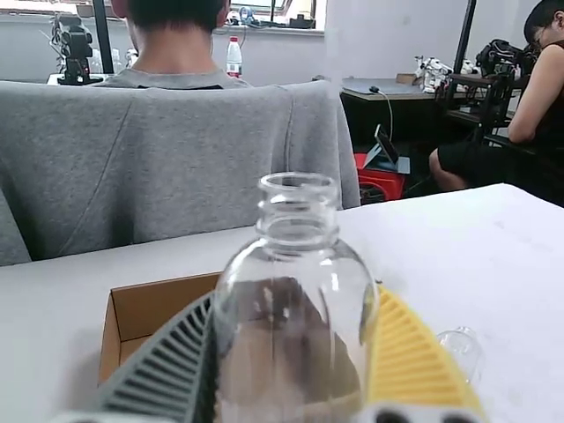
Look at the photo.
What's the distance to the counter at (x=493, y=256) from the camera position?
~0.473 meters
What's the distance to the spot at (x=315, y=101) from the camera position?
~0.532 meters
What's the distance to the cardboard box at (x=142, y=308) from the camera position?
~0.333 meters
